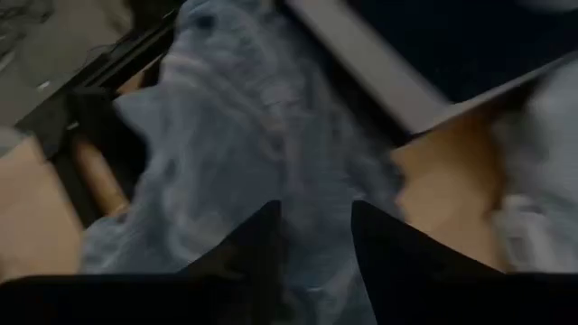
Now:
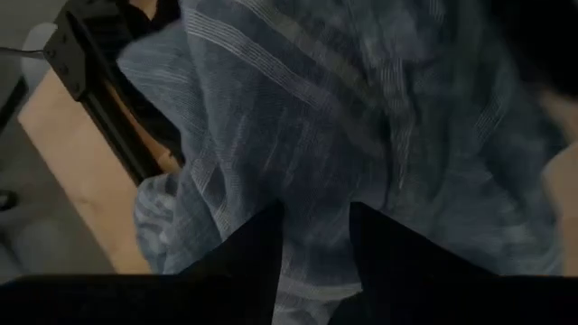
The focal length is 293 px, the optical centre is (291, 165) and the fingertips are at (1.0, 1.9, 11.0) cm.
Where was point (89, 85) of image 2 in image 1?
[64, 149]
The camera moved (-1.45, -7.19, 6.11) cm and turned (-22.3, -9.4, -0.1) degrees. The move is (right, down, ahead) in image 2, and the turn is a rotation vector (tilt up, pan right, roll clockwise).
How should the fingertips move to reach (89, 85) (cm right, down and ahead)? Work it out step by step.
Same point in image 1: (64, 149)
Lens distortion: small
Without the rotation = (64, 149) rotated by (22.3, 9.4, 0.1) degrees = (116, 34)
Shift in y = 34 - 85 = -51 px
Pixels from centre = 34 - 165 = -131 px
Depth = (focal length * move down - pixels from centre * move ahead) / shift = (293 * (-7.19) - (-131) * 6.11) / (-51) = (-2106.67 - (-800.41)) / (-51) = -1306.26 / (-51) = 25.6 cm
Right of the camera ~ -17.8 cm
Down from the camera ~ -7.1 cm
Offset = (right, down, depth) - fingertips = (-17.8, -7.1, 25.6) - (1.0, 1.9, 11.0) = (-18.8, -9.0, 14.6) cm
Between the fingers? no
